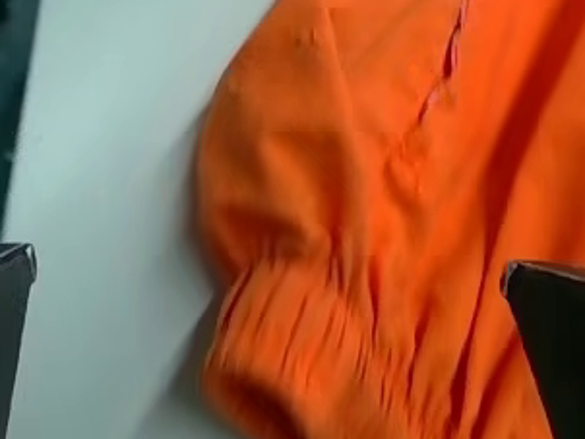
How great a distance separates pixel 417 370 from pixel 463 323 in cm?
1.6

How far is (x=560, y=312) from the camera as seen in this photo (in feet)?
0.306

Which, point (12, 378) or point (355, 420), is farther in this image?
point (355, 420)

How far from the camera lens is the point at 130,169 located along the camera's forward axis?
160mm

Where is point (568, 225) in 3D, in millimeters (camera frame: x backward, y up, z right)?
(-176, -1, 61)

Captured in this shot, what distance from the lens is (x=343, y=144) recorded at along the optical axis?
6.11 inches

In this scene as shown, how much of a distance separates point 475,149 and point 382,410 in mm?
67

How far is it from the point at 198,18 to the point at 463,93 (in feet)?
0.208

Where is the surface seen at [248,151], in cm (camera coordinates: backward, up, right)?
(-15.4, 1.4, -0.9)

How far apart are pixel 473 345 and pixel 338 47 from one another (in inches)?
2.67

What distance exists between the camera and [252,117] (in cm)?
15.6

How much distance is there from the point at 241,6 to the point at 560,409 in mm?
128

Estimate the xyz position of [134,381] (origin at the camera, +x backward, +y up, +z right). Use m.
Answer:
(-0.147, -0.032, -0.031)

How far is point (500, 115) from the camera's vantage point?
7.12 inches

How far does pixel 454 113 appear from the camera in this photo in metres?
0.175

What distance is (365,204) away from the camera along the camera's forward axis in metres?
0.156

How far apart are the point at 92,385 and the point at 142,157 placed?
4.9 centimetres

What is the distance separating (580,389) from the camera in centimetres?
8.7

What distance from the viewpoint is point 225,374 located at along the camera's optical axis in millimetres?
141

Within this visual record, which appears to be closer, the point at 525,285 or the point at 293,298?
the point at 525,285
